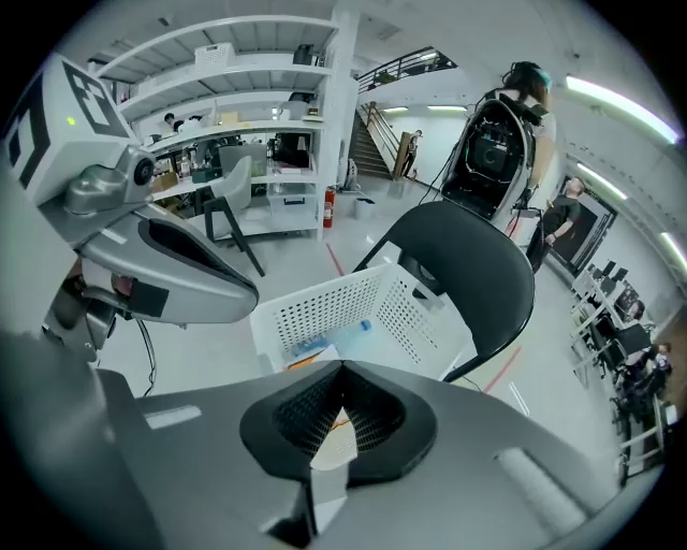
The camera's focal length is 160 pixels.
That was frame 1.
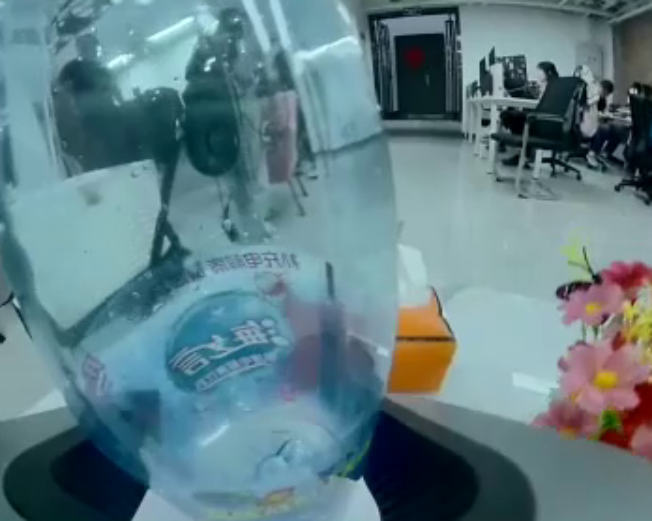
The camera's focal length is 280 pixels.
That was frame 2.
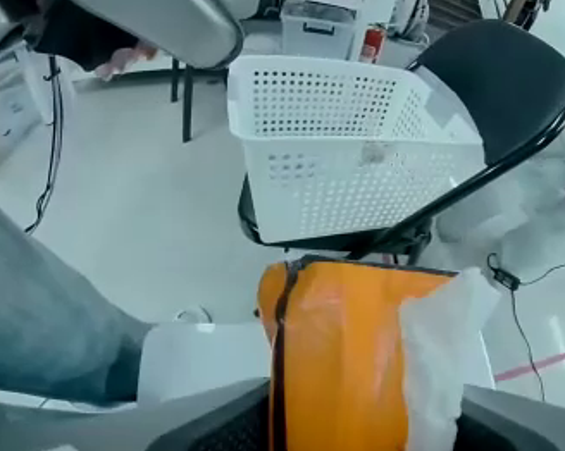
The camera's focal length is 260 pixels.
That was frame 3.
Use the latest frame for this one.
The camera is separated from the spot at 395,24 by 1.78 m.
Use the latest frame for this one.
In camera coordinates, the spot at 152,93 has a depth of 1.66 m.
